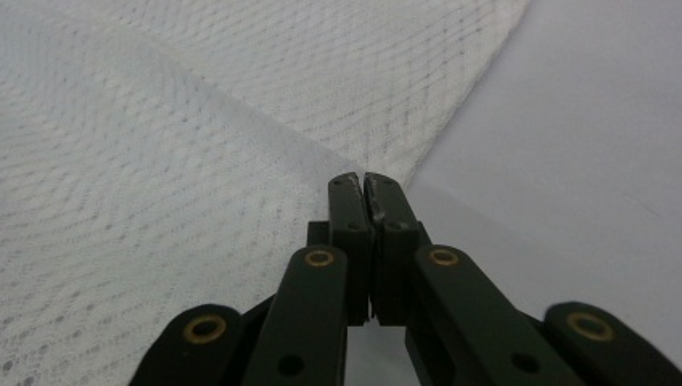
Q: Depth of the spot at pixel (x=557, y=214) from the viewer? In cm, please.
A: About 10.9 centimetres.
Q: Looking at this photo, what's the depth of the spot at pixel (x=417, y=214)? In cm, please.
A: About 11.4 centimetres.
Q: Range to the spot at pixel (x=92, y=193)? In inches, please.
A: About 5.3 inches.
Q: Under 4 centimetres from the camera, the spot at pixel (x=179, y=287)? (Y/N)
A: N.
